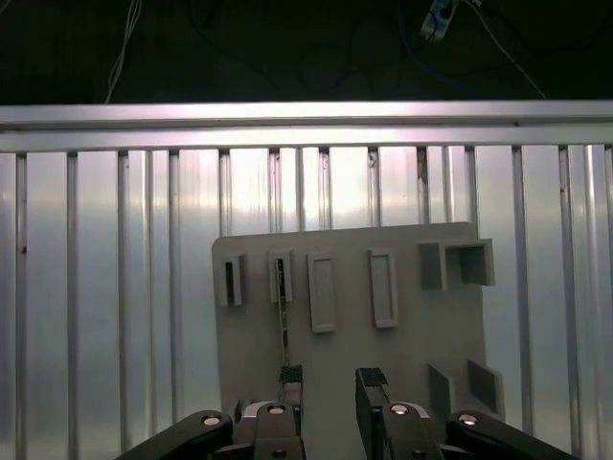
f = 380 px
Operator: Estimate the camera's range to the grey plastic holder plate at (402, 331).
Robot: I'd estimate 29.3 cm.
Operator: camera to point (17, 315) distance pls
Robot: Approximately 29.2 cm.
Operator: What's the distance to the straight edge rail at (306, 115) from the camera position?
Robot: 30.4 cm, roughly.
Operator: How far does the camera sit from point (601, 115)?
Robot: About 31.2 cm from the camera.
